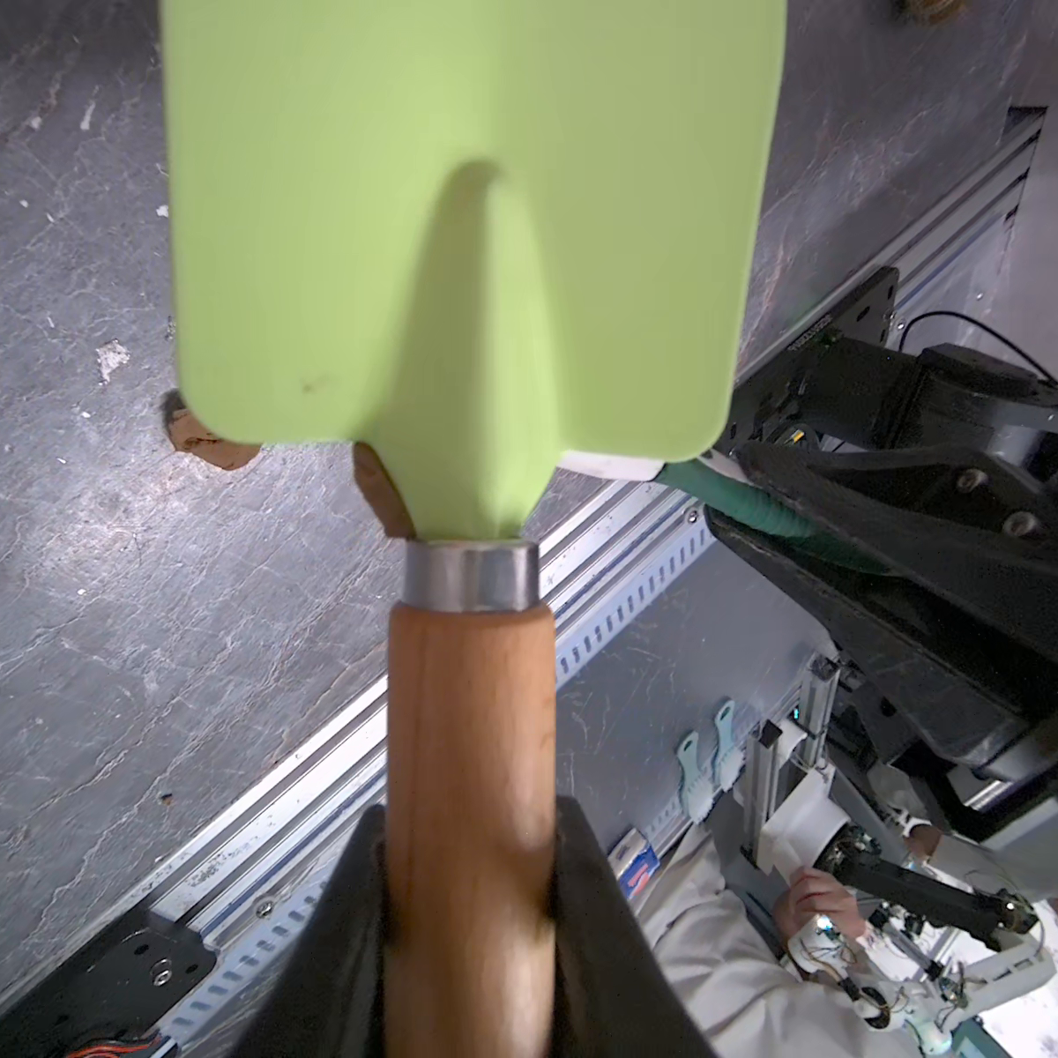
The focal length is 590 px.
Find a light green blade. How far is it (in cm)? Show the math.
Position in the image: (468, 185)
Endpoints: (174, 269), (747, 269)
Size in the image = 747 - 174 = 573 px
Actual size ≈ 6.9 cm
Depth = focal length * actual size / size in the image = 590 * 6.9 / 573 = 7.1 cm
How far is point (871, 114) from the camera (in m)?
0.355
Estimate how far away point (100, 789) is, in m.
0.244
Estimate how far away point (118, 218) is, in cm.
17.0
